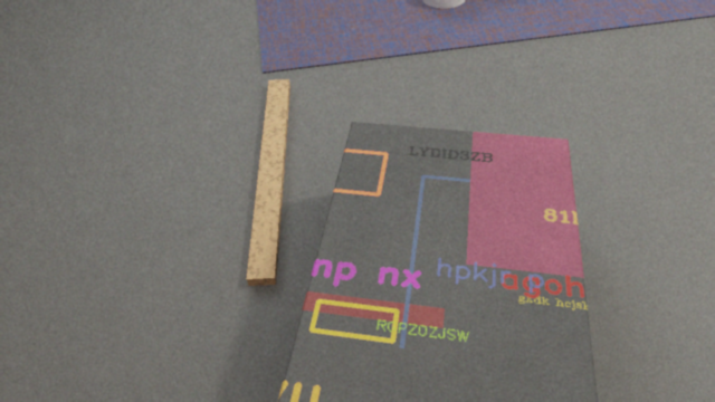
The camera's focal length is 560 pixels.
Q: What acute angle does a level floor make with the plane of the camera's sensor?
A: about 41 deg
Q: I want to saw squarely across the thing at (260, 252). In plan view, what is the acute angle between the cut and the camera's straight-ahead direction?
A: about 88 deg
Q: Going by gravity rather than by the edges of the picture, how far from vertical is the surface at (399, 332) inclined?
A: about 90 deg
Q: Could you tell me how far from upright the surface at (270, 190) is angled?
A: about 90 deg
